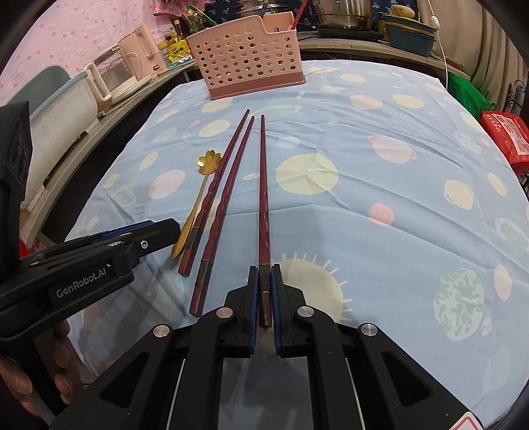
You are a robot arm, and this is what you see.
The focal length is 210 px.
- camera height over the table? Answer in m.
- 0.121 metres
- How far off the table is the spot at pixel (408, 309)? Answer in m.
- 0.000 metres
